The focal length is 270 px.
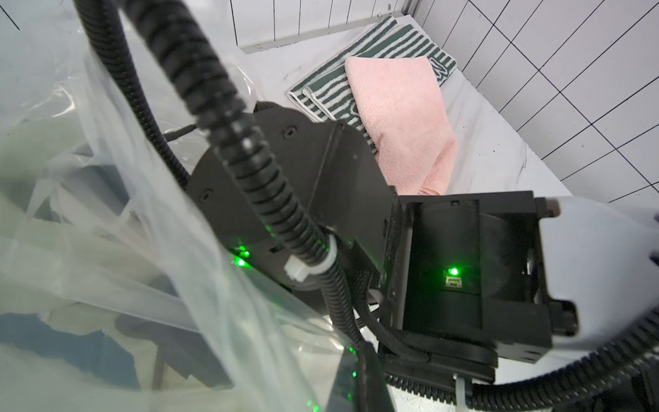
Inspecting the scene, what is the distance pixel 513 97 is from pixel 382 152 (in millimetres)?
366

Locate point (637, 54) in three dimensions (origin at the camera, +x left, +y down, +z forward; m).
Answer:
(-0.484, -0.224, 0.387)

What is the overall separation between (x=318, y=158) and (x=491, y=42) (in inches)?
26.24

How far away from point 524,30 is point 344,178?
64.0 cm

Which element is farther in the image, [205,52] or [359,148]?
[359,148]

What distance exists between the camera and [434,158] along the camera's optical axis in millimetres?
467

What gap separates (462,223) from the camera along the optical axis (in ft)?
0.446

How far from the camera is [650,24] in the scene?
1.193 feet

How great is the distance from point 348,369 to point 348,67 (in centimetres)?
50.4

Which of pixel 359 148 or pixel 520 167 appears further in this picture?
pixel 520 167

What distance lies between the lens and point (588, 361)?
8.7cm

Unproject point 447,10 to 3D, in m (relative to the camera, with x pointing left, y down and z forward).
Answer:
(-0.278, -0.428, 0.604)

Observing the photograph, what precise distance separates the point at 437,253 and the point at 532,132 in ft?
1.959

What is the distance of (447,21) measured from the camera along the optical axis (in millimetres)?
616

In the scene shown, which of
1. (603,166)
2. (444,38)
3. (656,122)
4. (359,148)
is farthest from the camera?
(444,38)

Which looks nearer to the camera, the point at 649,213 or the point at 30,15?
the point at 649,213

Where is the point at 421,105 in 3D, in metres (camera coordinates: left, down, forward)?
(-0.176, -0.179, 0.496)

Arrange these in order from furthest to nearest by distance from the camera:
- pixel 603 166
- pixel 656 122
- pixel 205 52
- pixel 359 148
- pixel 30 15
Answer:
1. pixel 603 166
2. pixel 656 122
3. pixel 30 15
4. pixel 359 148
5. pixel 205 52

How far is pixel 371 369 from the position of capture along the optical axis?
0.078 meters

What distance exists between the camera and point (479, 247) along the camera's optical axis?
12.6 cm

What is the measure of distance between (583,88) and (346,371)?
0.644 metres

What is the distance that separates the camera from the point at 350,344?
0.346 feet

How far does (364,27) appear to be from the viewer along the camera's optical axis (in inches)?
22.87
